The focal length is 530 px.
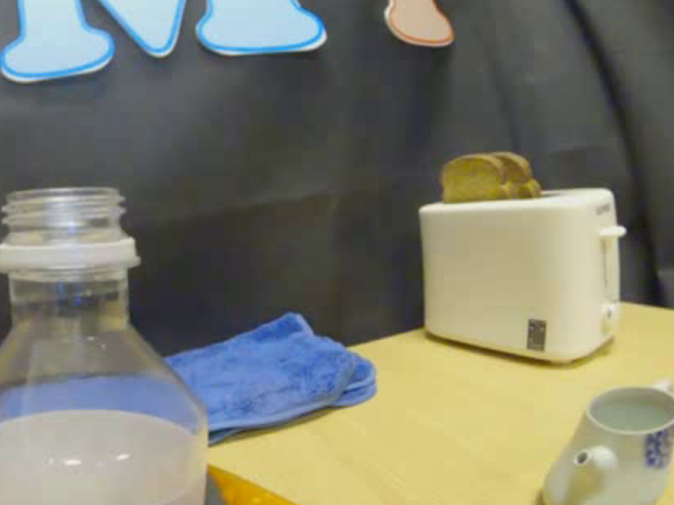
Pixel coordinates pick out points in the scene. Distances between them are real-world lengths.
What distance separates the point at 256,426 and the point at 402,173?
1.186 ft

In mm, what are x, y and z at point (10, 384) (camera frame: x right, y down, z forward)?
(-63, 32, 86)

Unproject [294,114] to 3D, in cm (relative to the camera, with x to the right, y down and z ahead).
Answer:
(-3.7, -16.0, 52.6)

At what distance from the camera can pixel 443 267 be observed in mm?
560

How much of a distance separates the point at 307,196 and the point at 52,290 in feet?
1.484

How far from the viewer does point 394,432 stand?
371mm

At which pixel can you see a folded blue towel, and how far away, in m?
(271, 371), 0.449 m

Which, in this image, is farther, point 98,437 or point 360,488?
point 360,488

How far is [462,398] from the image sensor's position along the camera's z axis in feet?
1.388

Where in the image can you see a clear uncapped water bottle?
(78,500)

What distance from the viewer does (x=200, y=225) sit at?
18.96 inches

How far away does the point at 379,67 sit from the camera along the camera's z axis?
1.926 feet

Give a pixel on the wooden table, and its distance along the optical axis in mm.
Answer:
[439, 468], 313 mm

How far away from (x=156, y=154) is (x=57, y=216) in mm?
387

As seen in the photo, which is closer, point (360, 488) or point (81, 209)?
point (81, 209)

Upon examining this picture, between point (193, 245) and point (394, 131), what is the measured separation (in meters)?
0.282

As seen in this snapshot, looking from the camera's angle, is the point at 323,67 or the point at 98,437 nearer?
the point at 98,437

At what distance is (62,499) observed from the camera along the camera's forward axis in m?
0.077

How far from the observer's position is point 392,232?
600 mm

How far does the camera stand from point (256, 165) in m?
0.506

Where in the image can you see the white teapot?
(613, 460)

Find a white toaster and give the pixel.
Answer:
[519,271]
